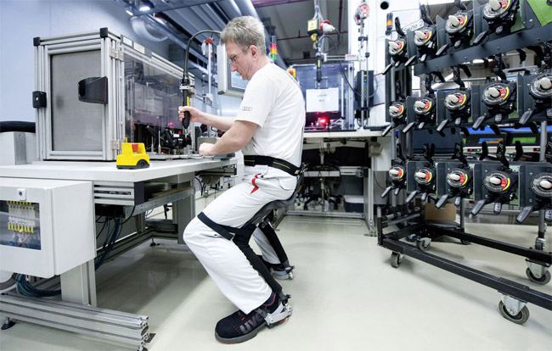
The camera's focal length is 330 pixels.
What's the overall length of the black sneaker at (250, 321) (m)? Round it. 0.3 m
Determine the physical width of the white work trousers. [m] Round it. 0.4 m
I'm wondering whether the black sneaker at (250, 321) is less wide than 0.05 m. no
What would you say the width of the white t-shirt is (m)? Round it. 0.4 m
